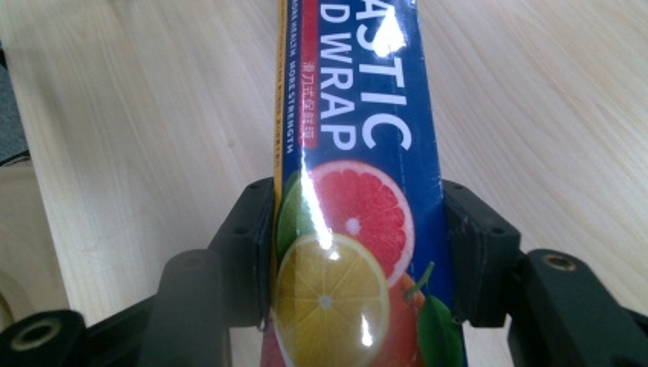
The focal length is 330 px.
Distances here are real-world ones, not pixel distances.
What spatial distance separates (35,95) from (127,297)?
197 millimetres

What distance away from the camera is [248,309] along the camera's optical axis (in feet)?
0.230

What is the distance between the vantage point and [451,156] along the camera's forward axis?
0.250 m

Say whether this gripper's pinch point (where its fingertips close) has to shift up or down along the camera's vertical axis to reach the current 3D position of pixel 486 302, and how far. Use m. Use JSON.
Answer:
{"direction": "down", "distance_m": 0.017}

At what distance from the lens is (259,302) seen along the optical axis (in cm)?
7.0

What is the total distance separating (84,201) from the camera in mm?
254

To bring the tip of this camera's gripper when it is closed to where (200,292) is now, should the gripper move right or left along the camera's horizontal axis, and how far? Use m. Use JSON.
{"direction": "left", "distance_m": 0.030}

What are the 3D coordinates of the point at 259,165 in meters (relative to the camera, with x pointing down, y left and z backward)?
(-0.014, 0.049, -0.254)

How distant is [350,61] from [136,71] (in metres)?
0.268

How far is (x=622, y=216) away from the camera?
0.760ft

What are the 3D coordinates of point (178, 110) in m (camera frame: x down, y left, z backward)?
(-0.060, 0.119, -0.272)

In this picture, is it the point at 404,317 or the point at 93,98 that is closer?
the point at 404,317

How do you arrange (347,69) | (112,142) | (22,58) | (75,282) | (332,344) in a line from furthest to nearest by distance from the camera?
(22,58) > (112,142) > (75,282) > (347,69) > (332,344)

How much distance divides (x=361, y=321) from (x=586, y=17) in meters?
0.347

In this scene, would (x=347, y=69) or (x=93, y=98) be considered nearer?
(x=347, y=69)

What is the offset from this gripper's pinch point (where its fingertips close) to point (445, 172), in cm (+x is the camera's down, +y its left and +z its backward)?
(-1.7, -8.2, -13.4)

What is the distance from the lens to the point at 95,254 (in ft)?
0.793

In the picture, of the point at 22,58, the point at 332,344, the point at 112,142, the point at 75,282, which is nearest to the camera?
the point at 332,344

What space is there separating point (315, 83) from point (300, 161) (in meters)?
0.021

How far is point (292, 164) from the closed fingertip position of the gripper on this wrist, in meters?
0.041

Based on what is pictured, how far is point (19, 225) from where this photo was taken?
1.080 feet

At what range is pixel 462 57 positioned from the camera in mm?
274

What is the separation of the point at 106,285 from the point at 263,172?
13.8 cm

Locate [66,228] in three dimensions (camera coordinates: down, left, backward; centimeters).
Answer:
(3.3, 19.3, -24.8)

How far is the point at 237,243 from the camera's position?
2.60 inches

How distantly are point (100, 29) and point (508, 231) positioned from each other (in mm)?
366
